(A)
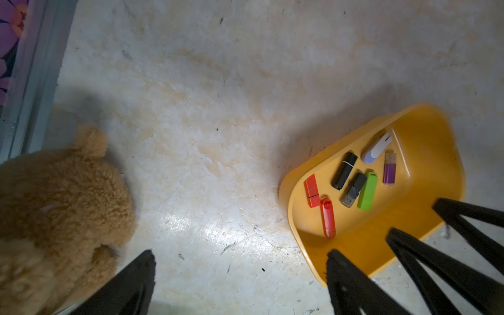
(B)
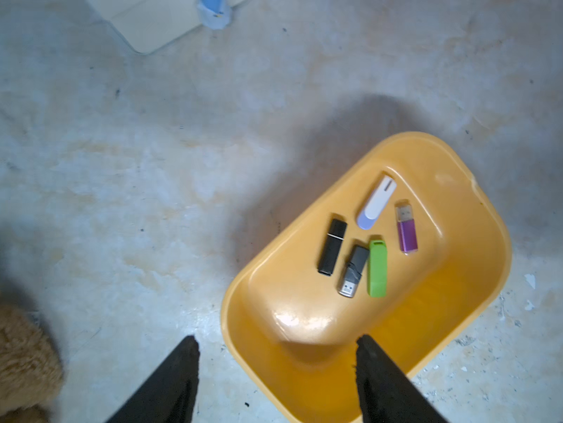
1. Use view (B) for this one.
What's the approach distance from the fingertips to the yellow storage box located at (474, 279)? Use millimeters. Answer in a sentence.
The remaining forward travel before the fingers are even with the yellow storage box located at (474, 279) is 104 mm.
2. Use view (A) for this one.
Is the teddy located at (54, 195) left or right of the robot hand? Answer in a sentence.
Relative to the gripper, the teddy located at (54, 195) is on the left.
